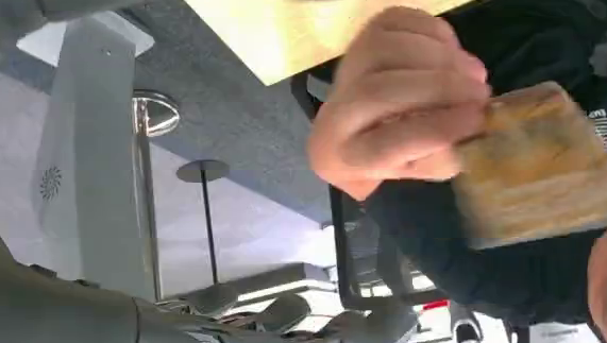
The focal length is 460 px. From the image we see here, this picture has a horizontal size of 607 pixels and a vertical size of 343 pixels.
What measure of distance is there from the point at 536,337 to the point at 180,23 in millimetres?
1589

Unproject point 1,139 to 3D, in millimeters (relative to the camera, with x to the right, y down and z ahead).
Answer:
(-1291, -138, 1886)

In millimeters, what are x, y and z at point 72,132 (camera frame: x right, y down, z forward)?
(-615, -105, 1193)

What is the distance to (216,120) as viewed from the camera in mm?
2172

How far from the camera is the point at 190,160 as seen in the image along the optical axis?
2477mm

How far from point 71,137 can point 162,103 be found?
2.362 ft

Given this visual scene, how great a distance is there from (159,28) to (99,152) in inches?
21.20

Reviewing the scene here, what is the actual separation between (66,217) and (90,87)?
1.331 feet

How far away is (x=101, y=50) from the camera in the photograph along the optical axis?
1414mm

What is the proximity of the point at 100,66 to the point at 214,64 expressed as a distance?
50.0 cm

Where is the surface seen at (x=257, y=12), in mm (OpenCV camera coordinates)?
(-44, -148, 440)

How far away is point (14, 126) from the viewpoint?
6.002ft

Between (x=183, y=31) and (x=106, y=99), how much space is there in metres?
0.40

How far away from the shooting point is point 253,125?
90.28 inches

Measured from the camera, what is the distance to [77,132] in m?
1.20

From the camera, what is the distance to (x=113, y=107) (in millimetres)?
1354

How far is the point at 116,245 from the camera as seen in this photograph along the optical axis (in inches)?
45.67

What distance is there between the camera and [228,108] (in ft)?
6.91
